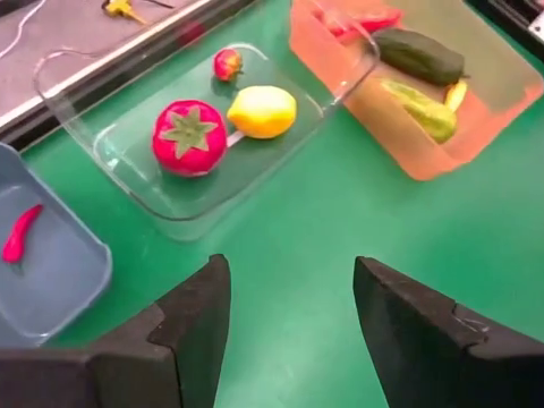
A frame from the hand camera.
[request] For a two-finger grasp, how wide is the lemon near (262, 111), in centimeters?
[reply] 7 centimeters, roughly.
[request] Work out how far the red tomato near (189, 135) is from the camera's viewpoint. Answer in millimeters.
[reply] 305 millimeters from the camera.
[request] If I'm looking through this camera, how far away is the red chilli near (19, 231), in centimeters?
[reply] About 31 centimeters from the camera.
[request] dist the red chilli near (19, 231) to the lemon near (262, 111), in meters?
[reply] Roughly 0.24 meters in a straight line.
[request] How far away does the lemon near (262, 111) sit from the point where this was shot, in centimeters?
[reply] Estimated at 35 centimeters.
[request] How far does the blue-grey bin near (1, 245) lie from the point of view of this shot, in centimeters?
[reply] That's 31 centimeters.
